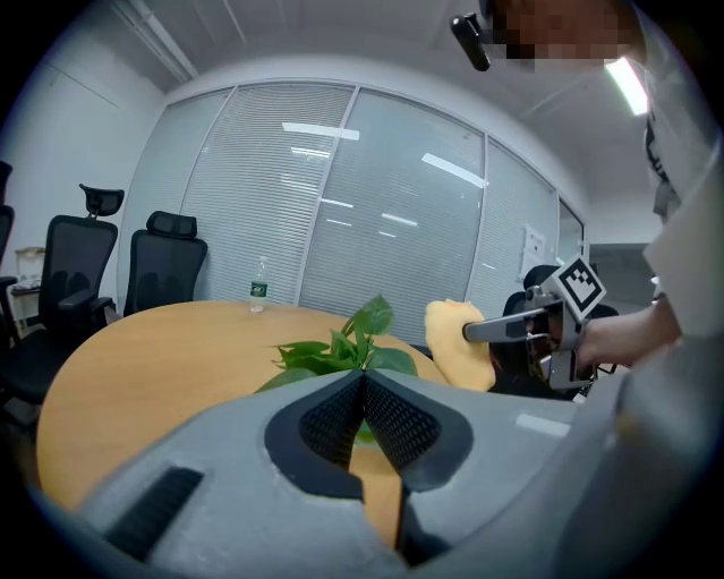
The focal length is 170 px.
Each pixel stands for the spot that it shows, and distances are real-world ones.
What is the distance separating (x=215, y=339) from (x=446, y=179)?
4.782 ft

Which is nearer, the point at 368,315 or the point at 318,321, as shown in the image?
the point at 368,315

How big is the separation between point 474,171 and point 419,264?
87.5 centimetres

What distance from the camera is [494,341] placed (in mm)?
169

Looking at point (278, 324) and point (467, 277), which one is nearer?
point (278, 324)

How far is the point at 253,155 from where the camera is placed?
0.853 meters

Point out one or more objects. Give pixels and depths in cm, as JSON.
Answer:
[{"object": "plant", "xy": [347, 349], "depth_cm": 20.0}, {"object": "cloth", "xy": [458, 339], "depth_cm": 20.6}]

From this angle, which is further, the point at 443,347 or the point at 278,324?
the point at 278,324

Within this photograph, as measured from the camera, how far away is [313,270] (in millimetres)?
990

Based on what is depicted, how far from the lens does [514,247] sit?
108.6 centimetres

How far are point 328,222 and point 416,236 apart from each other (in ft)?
1.795

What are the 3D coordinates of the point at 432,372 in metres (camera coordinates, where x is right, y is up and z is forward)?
(0.220, -0.261, 0.486)

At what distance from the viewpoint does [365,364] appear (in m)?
0.189

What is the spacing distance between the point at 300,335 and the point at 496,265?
1.375 meters

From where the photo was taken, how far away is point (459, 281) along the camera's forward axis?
107.0 cm

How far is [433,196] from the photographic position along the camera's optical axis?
992 millimetres

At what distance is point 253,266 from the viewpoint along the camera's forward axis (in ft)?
3.131

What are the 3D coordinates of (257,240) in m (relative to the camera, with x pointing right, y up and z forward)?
(-0.641, 0.299, 0.937)
